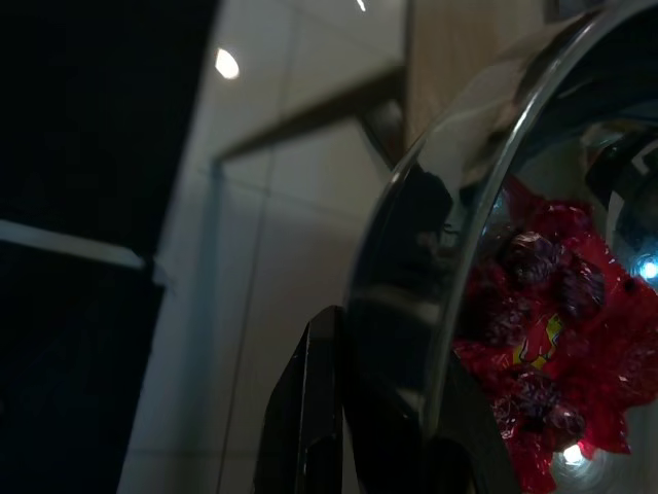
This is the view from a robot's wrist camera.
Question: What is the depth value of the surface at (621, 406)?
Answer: That's 15.9 cm.

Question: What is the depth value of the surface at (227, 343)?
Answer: That's 85.8 cm.

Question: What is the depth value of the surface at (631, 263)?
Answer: That's 16.9 cm.

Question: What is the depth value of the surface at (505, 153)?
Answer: That's 6.9 cm.

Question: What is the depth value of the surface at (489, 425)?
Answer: That's 7.0 cm.

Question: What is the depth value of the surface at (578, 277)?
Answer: That's 16.9 cm.

